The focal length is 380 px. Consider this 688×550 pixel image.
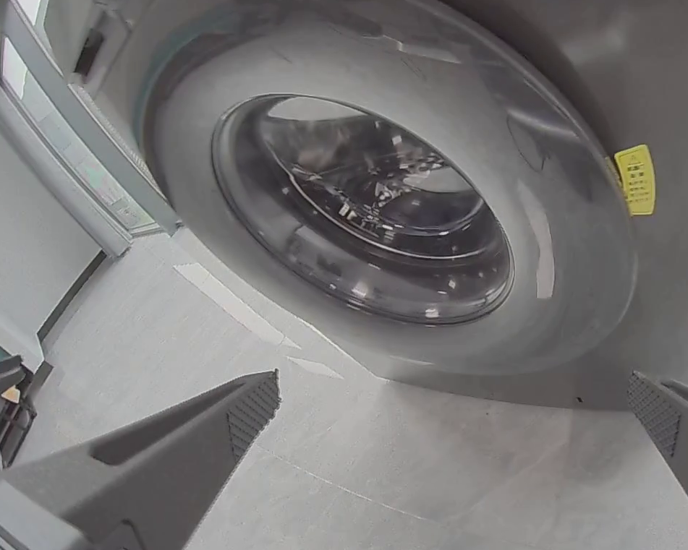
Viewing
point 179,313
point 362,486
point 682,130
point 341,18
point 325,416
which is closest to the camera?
point 682,130

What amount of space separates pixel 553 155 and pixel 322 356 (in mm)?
863

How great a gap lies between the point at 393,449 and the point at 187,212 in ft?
1.802

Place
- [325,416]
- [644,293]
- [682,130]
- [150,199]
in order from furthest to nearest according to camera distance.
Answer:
[150,199], [325,416], [644,293], [682,130]

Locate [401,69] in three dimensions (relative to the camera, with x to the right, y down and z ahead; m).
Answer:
(0.028, -0.114, 0.186)

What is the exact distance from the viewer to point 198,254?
2.056 meters

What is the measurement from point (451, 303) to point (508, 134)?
0.248 m

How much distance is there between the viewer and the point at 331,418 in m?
0.841

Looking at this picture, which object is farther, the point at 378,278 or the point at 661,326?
the point at 378,278

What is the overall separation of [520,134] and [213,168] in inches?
12.15

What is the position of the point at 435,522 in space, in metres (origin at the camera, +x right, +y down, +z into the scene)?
(0.124, 0.415, 0.571)

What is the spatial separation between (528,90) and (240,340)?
1.221 meters

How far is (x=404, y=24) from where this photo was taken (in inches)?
6.37

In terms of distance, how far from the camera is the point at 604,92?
135 millimetres

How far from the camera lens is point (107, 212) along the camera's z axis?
118.79 inches

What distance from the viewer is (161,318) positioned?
1795 mm

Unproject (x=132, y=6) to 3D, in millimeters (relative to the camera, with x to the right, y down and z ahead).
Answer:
(-182, -194, 238)

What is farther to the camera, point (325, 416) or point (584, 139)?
point (325, 416)

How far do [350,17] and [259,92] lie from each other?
0.105 metres

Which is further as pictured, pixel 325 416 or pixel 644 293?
pixel 325 416

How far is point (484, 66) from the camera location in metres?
0.160

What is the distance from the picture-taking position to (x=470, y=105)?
184 millimetres

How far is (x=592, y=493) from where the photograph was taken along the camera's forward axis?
44.2 centimetres
